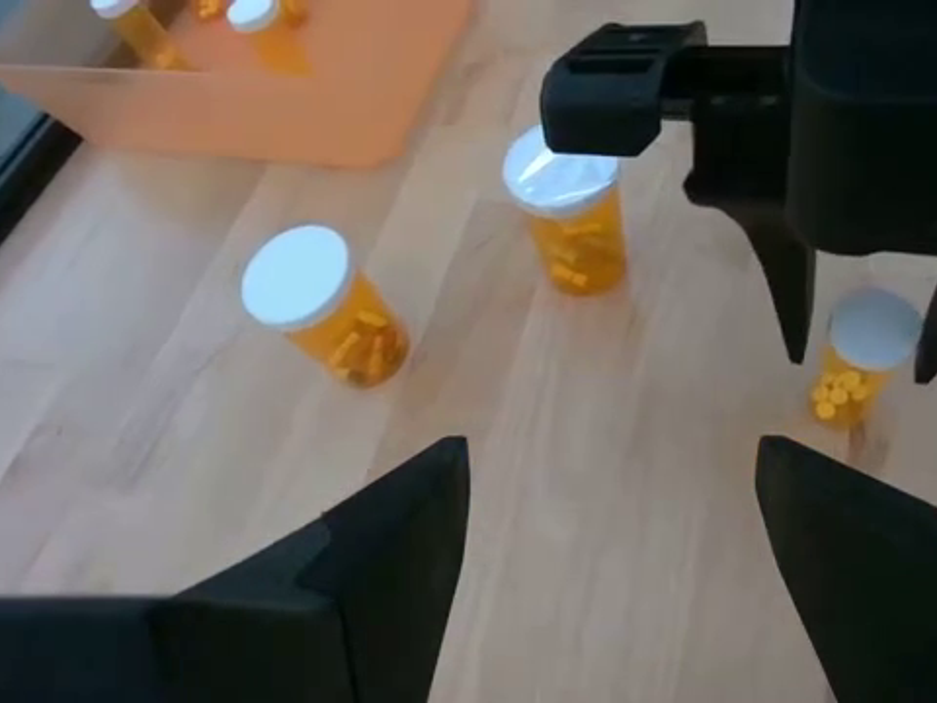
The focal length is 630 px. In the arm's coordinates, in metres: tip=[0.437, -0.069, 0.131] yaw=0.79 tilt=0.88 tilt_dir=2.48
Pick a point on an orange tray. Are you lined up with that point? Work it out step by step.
Orange tray: pixel (330, 118)
Where the gripper would land if lowered straight down: (647, 598)
Offset right in the image ≈ -0.143 m
Offset up in the image ≈ 0.228 m
Image right, in the arm's axes = (cos(yaw), sin(yaw)) = (cos(0.79), sin(0.79)) = (0.704, 0.710)
Image up, in the arm's axes = (-sin(yaw), cos(yaw)) = (-0.710, 0.704)
Move = offset right × image right + offset up × image up = -0.143 × (0.704, 0.710) + 0.228 × (-0.710, 0.704) = (-0.263, 0.059) m
New position = tip + move = (0.437, -0.069) + (-0.263, 0.059) = (0.174, -0.010) m
Length of the move = √((-0.263)² + 0.059²) = 0.270 m
Lined up (within 0.02 m)? 0.270 ≥ 0.02, so no
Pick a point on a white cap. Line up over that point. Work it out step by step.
White cap: pixel (295, 276)
Where the gripper would land if lowered straight down: (647, 598)
Offset right in the image ≈ -0.123 m
Offset up in the image ≈ 0.108 m
Image right, in the arm's axes = (cos(yaw), sin(yaw)) = (cos(0.79), sin(0.79)) = (0.704, 0.710)
Image up, in the arm's axes = (-sin(yaw), cos(yaw)) = (-0.710, 0.704)
Move = offset right × image right + offset up × image up = -0.123 × (0.704, 0.710) + 0.108 × (-0.710, 0.704) = (-0.163, -0.011) m
New position = tip + move = (0.437, -0.069) + (-0.163, -0.011) = (0.274, -0.080) m
Length of the move = √((-0.163)² + (-0.011)²) = 0.163 m
Lined up before the move (within 0.02 m)? 0.163 ≥ 0.02, so no
